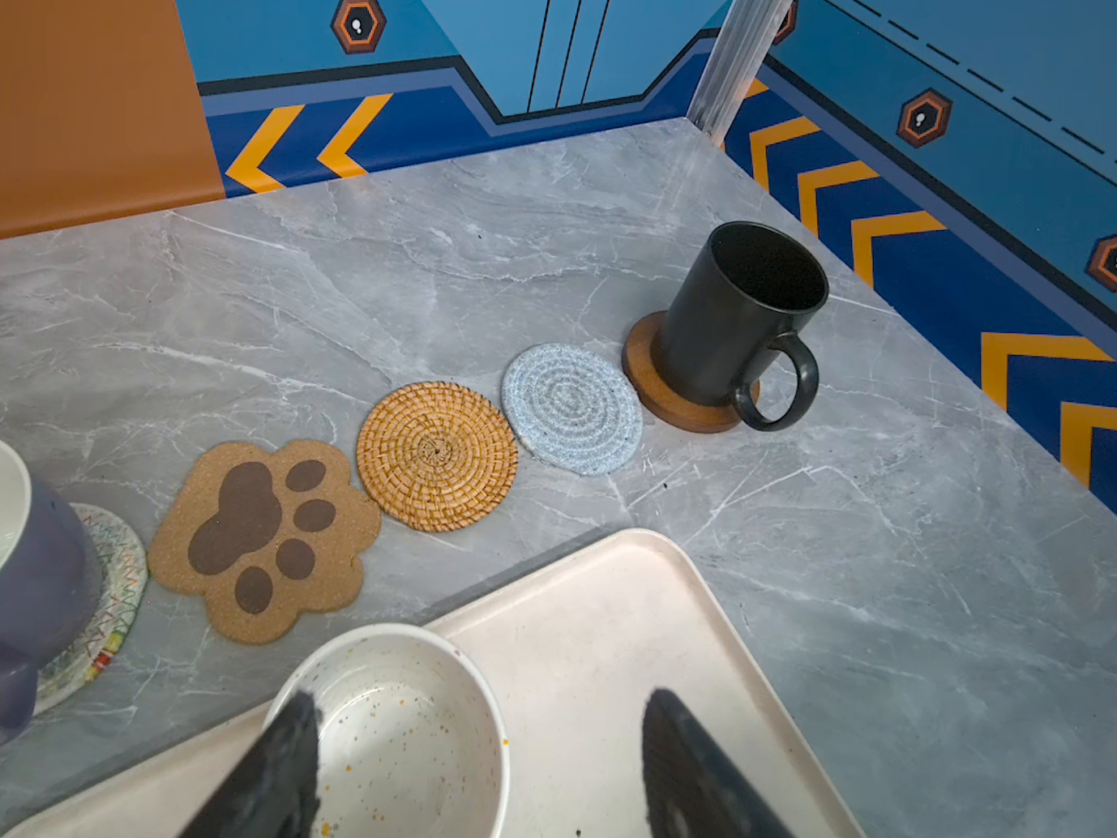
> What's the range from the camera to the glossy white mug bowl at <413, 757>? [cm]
27.0
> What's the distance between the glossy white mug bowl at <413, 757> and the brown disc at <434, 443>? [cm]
17.1
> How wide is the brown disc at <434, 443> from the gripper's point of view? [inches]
4.1
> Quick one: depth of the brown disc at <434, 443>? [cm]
36.9
